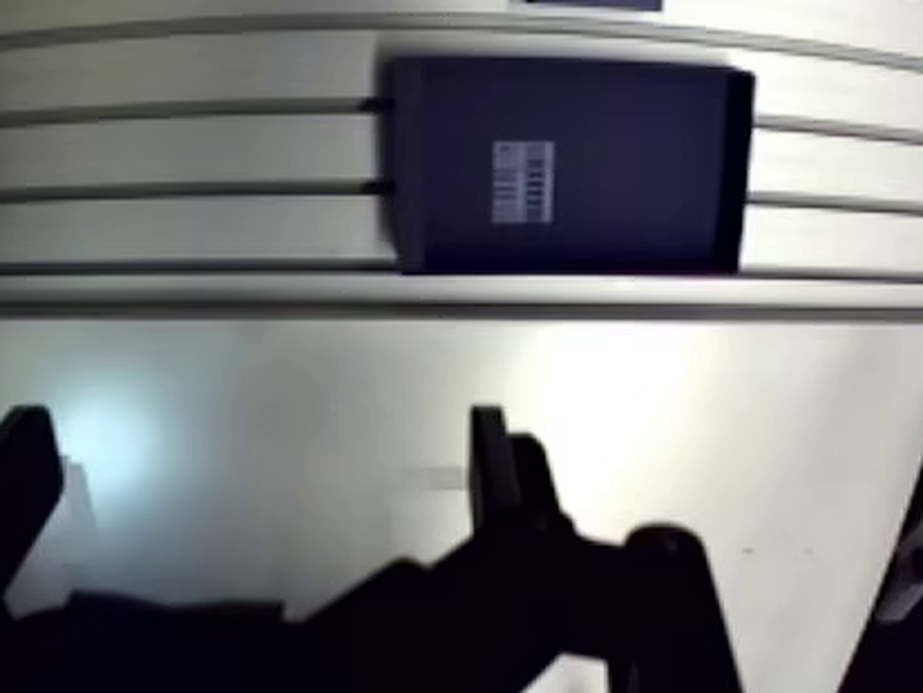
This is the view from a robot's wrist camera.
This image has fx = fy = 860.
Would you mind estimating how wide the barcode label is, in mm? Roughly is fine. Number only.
36
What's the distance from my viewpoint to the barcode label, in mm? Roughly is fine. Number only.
497
